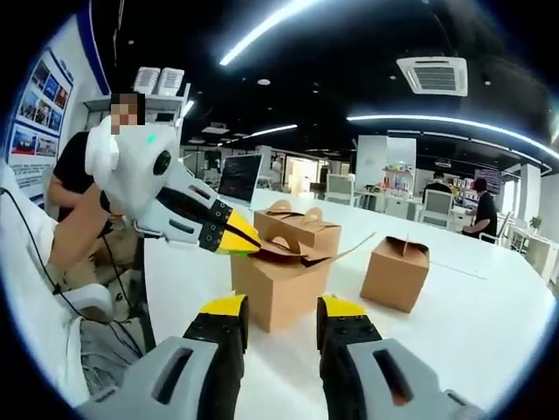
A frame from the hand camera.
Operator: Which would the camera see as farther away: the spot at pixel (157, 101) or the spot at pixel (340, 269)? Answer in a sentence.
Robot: That would be the spot at pixel (157, 101).
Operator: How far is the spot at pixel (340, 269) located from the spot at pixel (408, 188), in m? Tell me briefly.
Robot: Around 3.64 m.
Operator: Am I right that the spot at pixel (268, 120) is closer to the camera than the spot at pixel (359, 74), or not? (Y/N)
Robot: N.
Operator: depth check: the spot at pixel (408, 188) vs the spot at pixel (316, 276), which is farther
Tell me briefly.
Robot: The spot at pixel (408, 188).
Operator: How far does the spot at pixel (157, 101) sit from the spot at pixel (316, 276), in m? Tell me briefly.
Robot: Looks like 2.44 m.
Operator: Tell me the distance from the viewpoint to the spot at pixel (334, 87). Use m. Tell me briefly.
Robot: Somewhere near 2.65 m.
